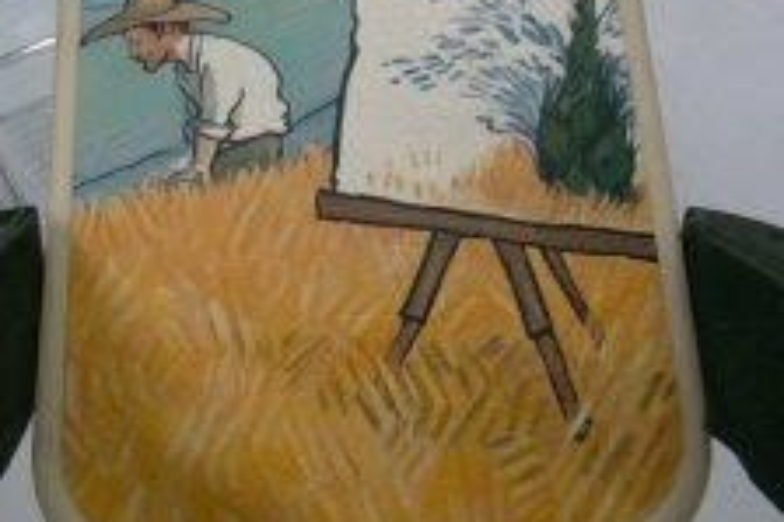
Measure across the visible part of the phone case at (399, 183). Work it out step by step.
True size ≈ 7.3 cm
Edge pixels: (54, 183), (666, 183)
Size in pixels = 666 − 54 = 612 px
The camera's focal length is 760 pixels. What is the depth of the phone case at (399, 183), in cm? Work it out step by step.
Depth = focal length × true size ÷ size in pixels = 760 × 7.3 ÷ 612 = 9.1 cm
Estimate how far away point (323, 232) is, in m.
0.09
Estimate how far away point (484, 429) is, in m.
0.08
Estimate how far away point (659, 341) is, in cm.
8.4
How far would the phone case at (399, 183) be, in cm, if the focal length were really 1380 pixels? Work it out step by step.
Depth = focal length × true size ÷ size in pixels = 1380 × 7.3 ÷ 612 = 16.5 cm
